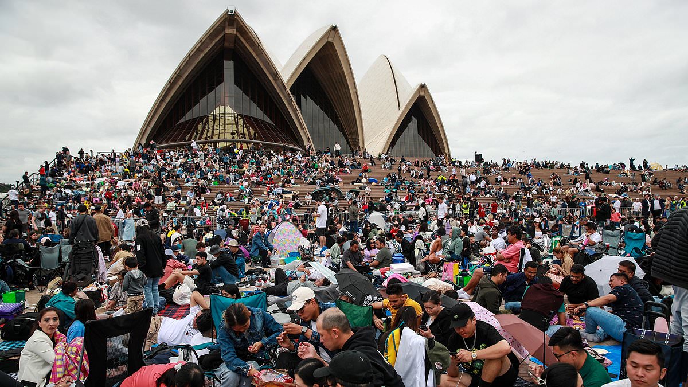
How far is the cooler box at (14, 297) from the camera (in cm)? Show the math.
Edge pixels: (2, 296), (25, 297)
Actual size ≈ 33.2 cm
Apparent size = √((25 - 2)² + (297 - 296)²) = 23 px
Focal length ≈ 430 px
Depth = focal length × actual size / apparent size = 430 × 33.2 / 23 = 620.7 cm
